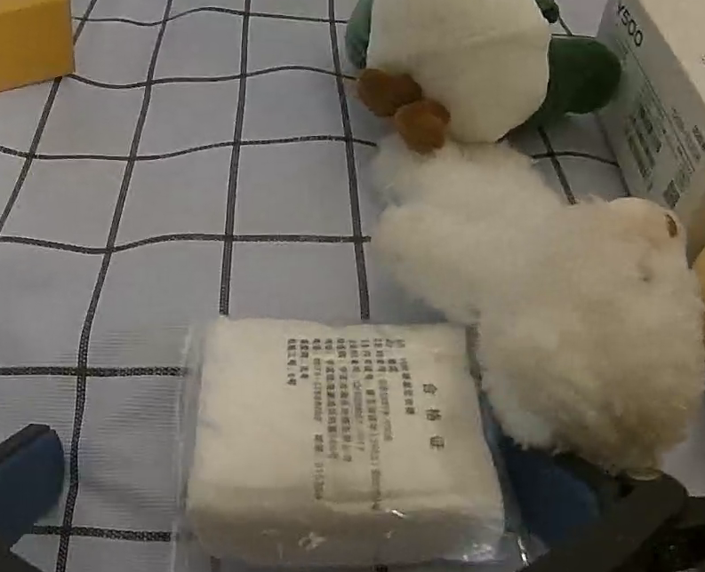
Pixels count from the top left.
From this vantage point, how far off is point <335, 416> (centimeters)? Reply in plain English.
Around 11.6 centimetres.
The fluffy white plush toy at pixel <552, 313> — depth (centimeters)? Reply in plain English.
It's 11.4 centimetres away.
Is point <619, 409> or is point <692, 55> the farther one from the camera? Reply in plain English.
Looks like point <692, 55>.
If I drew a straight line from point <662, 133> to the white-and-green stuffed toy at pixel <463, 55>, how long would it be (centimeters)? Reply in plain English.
About 6.2 centimetres apart.
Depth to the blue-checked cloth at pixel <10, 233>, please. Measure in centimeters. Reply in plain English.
The camera is 16.4 centimetres from the blue-checked cloth at pixel <10, 233>.
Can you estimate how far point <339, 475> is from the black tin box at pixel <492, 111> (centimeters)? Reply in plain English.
I can't spot any black tin box.
